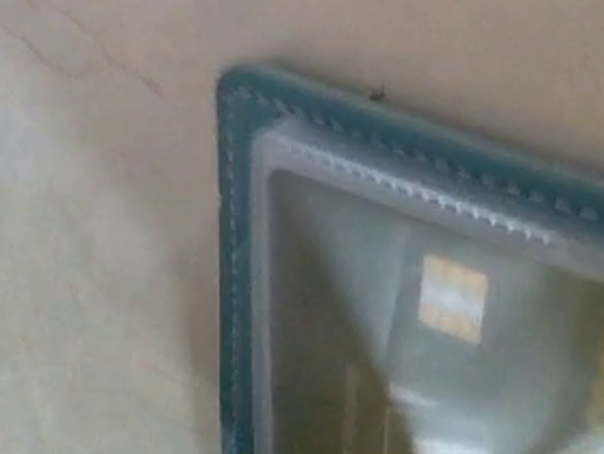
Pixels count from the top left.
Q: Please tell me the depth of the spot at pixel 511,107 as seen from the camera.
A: 9.8 cm
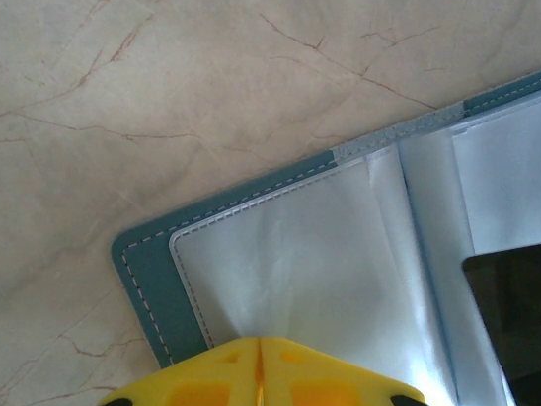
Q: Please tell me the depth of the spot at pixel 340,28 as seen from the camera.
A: 10.1 cm
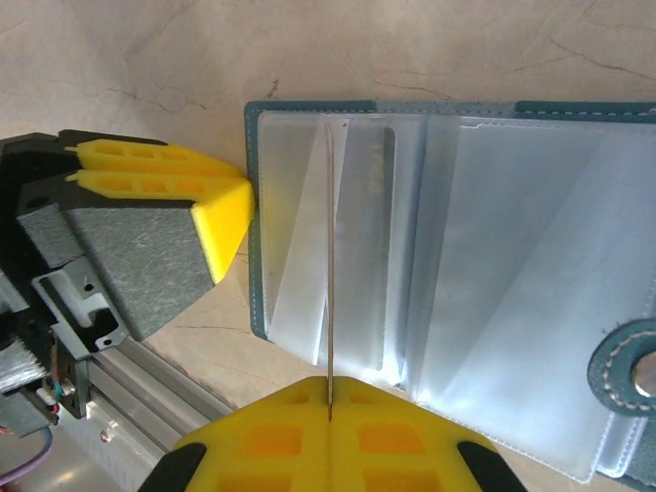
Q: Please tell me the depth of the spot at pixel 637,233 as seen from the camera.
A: 10.2 cm
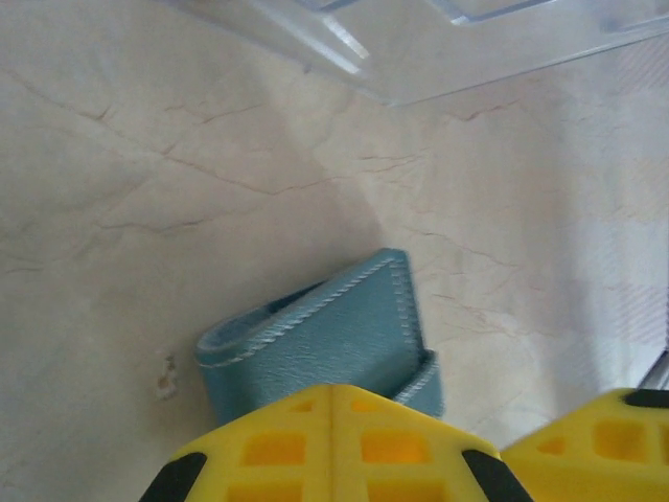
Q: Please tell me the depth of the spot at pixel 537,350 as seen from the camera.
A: 23.9 cm
